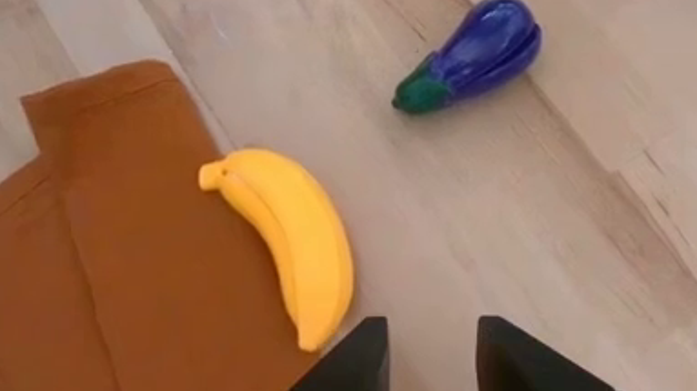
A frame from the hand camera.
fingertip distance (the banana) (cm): 15.1
